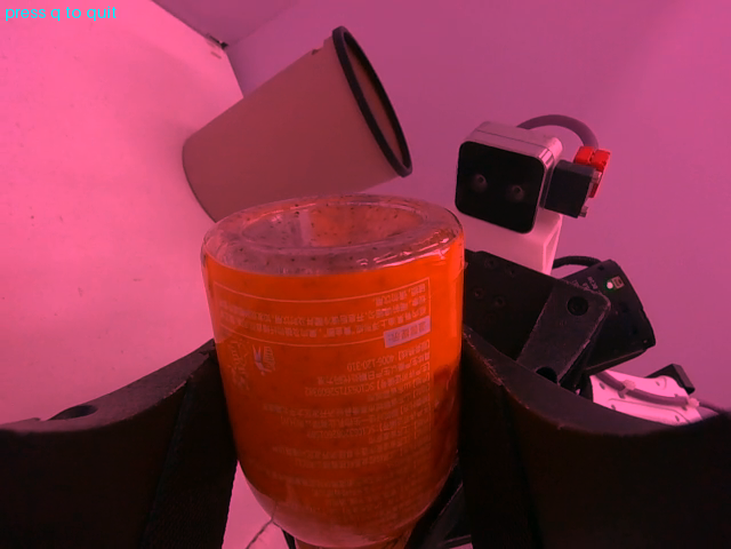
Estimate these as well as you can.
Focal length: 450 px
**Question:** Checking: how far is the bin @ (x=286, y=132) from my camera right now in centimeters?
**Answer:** Approximately 50.7 cm

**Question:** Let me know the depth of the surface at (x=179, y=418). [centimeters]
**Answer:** Approximately 8.6 cm

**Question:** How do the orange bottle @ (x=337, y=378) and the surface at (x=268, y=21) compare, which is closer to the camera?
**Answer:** The orange bottle @ (x=337, y=378)

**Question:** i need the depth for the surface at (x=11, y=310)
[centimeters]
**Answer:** Approximately 30.4 cm

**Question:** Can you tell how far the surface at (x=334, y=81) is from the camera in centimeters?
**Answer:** Approximately 47.9 cm

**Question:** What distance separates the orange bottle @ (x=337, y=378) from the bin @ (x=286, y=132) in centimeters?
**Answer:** Approximately 46.6 cm

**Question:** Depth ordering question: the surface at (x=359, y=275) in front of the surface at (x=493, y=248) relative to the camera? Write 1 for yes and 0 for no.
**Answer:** 1

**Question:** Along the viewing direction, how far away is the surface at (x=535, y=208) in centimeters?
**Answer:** Approximately 20.6 cm

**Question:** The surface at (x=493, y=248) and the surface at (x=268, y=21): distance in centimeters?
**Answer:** Approximately 83.4 cm

